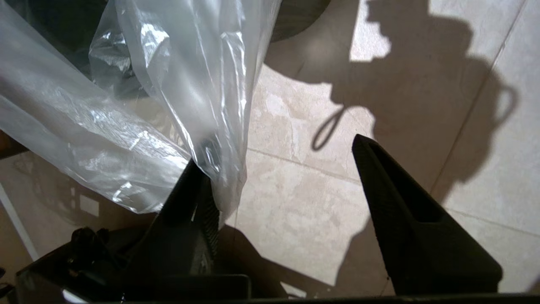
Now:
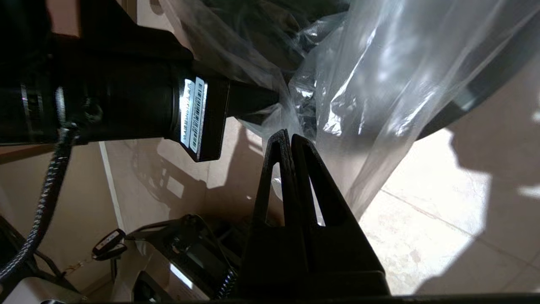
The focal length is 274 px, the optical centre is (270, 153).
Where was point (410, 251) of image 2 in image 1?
[329, 217]
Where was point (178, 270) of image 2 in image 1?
[73, 295]
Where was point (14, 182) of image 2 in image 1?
out of view
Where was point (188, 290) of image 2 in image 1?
out of view
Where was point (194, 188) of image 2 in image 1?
[109, 202]
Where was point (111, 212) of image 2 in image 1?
[23, 251]
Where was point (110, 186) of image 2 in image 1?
[15, 222]
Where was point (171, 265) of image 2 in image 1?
[64, 291]
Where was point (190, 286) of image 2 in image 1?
out of view
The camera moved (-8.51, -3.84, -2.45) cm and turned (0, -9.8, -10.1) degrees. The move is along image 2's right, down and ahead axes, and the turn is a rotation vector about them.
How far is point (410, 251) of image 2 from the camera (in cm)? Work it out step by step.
Match in image 1: (329, 217)
Lens distortion: small
Corrected for the turn = (329, 217) rotated by (0, 9.8, 10.1) degrees = (367, 234)
Disparity in x = 367 - 410 = -43 px
Pixels from centre = 367 - 270 = 97 px
Depth = (focal length · move right - pixels from centre · move ahead) / disparity = (274 · (-8.51) - 97 · (-2.45)) / (-43) = (-2331.74 - (-237.65)) / (-43) = -2094.09 / (-43) = 48.7 cm
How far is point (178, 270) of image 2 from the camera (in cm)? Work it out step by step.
Match in image 1: (73, 295)
Lens distortion: small
Corrected for the turn = (73, 295) rotated by (0, 9.8, 10.1) degrees = (118, 251)
Disparity in x = 118 - 178 = -60 px
Pixels from centre = 118 - 270 = -152 px
Depth = (focal length · move right - pixels from centre · move ahead) / disparity = (274 · (-8.51) - (-152) · (-2.45)) / (-60) = (-2331.74 - 372.4) / (-60) = -2704.14 / (-60) = 45.1 cm
